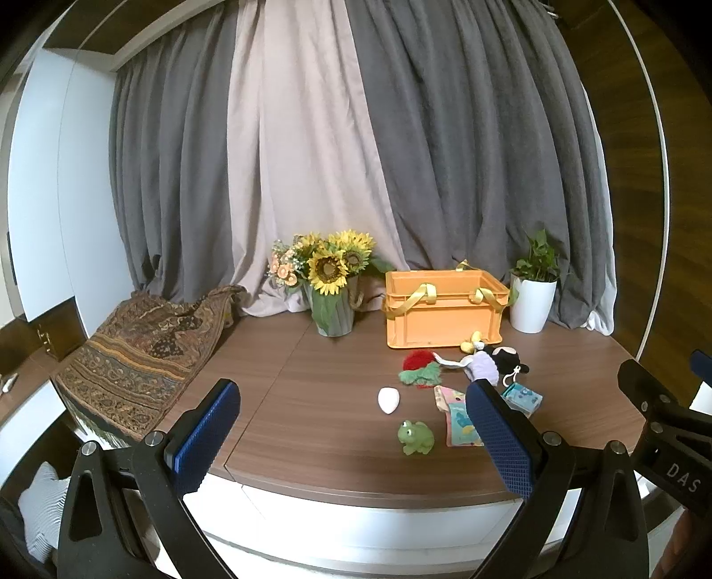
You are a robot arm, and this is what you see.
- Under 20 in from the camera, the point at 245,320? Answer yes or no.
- no
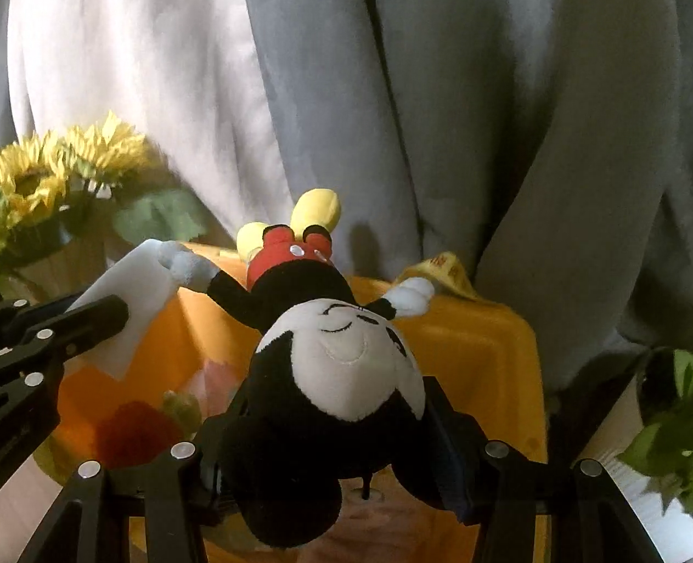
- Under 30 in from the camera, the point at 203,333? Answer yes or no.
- yes
